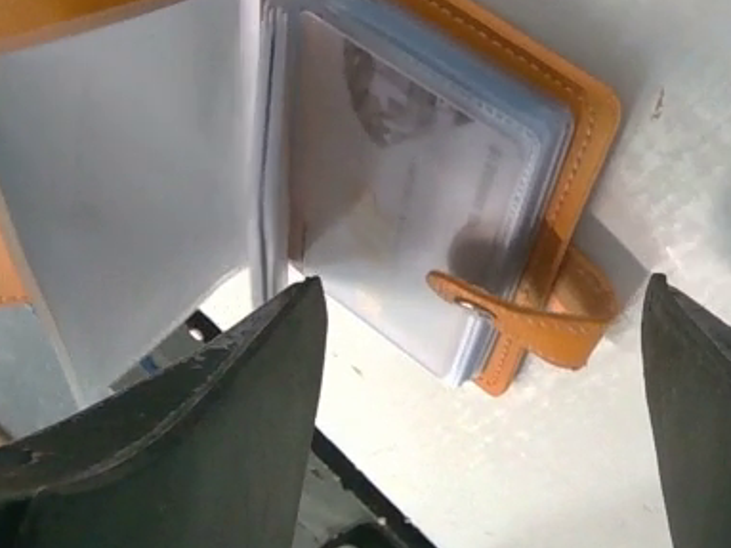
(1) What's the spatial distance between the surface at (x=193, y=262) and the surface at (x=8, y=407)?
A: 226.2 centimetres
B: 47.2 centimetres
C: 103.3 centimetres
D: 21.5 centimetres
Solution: B
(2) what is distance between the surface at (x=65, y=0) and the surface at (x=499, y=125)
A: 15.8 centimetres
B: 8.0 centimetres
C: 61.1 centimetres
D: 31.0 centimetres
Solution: B
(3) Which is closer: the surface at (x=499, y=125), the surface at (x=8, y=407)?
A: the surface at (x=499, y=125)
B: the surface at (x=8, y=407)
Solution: A
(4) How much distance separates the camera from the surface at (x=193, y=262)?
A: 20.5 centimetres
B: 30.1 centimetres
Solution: A
